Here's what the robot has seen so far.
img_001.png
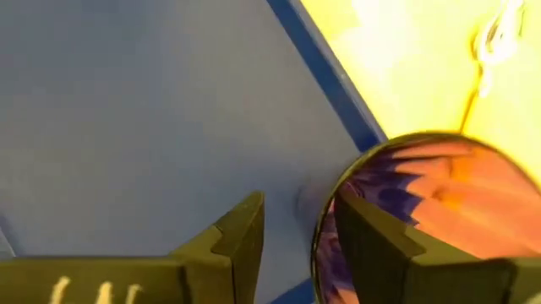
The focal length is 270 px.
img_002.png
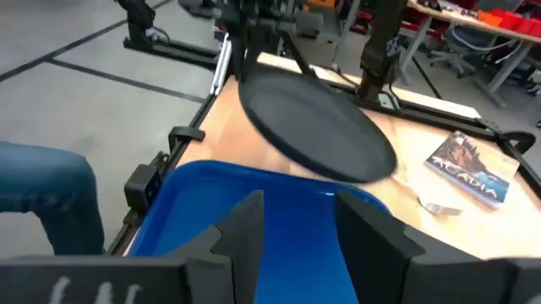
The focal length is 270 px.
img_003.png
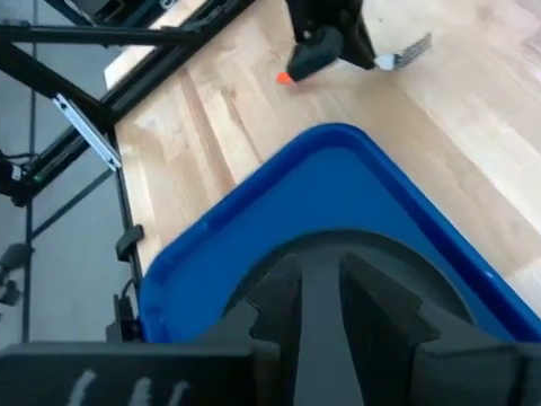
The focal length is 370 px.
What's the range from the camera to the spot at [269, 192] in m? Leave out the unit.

0.45

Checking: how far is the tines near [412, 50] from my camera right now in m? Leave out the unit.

0.41

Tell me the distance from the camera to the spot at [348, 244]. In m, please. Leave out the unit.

0.35

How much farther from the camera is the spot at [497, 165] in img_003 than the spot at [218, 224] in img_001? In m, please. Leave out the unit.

0.25

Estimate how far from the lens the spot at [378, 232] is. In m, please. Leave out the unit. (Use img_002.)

0.07

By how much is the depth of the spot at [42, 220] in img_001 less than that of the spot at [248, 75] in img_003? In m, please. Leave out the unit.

0.31

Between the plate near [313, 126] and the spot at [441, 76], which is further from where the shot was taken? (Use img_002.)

spot at [441, 76]

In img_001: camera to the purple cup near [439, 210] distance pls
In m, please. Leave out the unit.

0.25

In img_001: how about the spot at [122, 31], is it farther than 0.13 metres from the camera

yes

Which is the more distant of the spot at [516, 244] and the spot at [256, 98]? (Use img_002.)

spot at [516, 244]

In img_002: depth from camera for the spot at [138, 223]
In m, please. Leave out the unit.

0.35

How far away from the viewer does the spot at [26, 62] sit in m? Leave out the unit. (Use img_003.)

0.57

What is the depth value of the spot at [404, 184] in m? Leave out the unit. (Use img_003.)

0.34

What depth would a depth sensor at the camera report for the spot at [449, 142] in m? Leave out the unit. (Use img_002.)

0.65

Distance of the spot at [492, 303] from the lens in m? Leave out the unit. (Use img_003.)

0.28

